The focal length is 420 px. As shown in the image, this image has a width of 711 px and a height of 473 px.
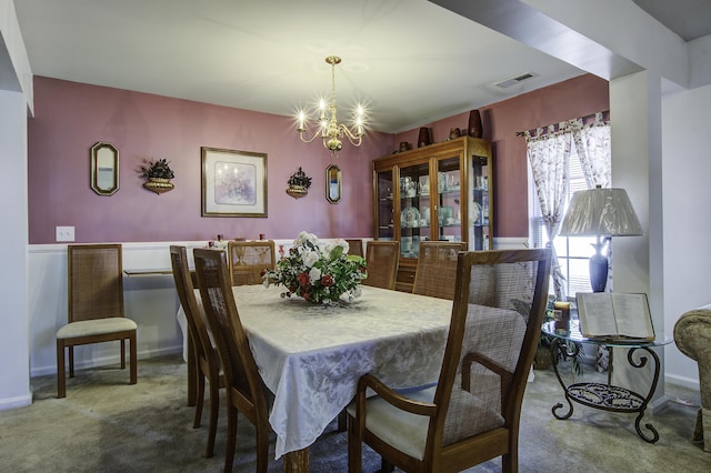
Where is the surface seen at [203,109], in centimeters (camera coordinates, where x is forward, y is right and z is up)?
(411, -149, 125)

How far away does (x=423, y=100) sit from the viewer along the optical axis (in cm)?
413

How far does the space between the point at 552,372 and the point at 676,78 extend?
7.44 ft

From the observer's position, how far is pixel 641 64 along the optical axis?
248cm

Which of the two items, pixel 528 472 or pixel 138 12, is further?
pixel 138 12

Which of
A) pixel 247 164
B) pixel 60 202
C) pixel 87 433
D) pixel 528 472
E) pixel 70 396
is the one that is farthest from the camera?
pixel 247 164

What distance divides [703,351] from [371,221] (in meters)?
3.65

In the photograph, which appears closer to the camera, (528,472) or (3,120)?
(528,472)

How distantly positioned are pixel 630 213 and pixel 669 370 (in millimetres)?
1528

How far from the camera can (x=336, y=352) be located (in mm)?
1401

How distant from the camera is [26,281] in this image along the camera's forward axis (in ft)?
9.08

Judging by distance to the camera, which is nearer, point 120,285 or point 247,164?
point 120,285

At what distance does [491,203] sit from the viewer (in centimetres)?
409

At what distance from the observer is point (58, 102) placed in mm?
3463

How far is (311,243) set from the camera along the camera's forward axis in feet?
7.32

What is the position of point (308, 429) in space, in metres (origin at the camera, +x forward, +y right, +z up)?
(1.34, -0.15, -0.62)

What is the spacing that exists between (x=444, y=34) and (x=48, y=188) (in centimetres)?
330

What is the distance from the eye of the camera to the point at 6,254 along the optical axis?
2682mm

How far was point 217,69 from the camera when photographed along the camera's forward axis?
3277 mm

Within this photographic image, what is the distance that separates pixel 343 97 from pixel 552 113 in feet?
6.17

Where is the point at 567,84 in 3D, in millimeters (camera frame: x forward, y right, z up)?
(3525, 1785, 1279)

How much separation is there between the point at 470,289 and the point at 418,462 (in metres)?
0.56

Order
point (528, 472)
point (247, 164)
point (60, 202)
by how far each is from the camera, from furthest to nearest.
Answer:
point (247, 164)
point (60, 202)
point (528, 472)
